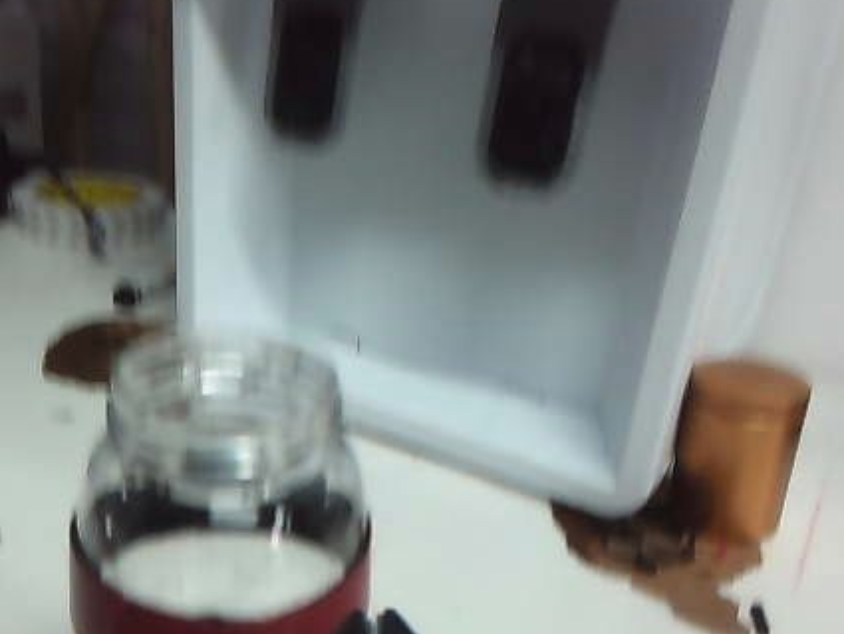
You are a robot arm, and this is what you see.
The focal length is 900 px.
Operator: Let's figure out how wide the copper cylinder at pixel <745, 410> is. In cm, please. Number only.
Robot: 4.5
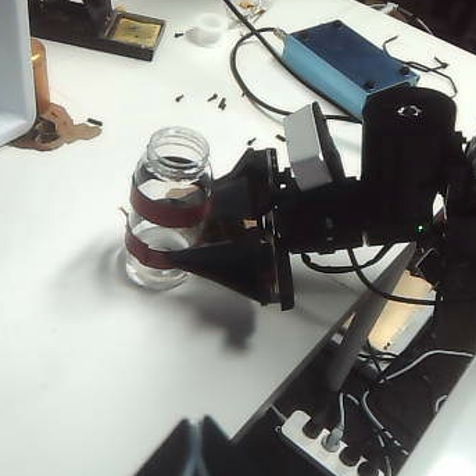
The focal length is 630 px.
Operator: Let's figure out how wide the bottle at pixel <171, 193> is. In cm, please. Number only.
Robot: 5.7
